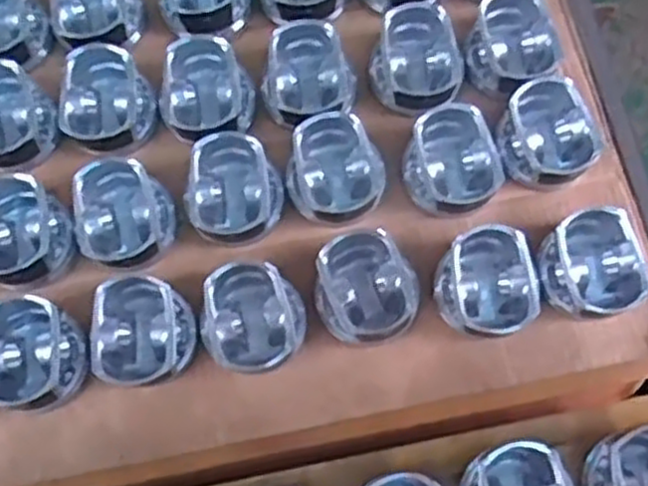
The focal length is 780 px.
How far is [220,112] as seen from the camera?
24.18 inches

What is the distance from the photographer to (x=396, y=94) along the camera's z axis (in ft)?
1.935

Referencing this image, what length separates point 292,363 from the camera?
56.8 cm

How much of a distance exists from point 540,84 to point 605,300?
0.553 ft

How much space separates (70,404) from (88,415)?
0.59 inches

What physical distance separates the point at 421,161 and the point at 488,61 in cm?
10.2

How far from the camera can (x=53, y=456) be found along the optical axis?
0.567 metres

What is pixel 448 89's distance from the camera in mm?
590

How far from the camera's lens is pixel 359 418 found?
1.840 feet

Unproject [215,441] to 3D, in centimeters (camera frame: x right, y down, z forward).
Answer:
(-7.6, 14.0, 55.5)

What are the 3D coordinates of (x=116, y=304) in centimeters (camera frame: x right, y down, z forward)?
(-15.0, 4.5, 57.4)

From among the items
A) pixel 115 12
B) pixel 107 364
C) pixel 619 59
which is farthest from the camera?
pixel 619 59

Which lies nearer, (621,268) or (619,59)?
(621,268)

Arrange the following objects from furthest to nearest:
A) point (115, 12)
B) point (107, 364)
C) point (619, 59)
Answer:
point (619, 59), point (115, 12), point (107, 364)

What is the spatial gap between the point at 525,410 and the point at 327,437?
0.144m

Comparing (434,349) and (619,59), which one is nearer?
(434,349)

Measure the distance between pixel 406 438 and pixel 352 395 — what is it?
0.162 ft

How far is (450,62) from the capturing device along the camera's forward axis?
0.594 m

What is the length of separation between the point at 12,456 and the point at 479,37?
467mm

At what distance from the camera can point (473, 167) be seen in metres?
0.581

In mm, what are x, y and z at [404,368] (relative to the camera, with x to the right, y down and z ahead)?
(58, 91, 567)

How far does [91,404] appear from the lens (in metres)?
0.571

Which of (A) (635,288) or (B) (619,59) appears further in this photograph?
(B) (619,59)
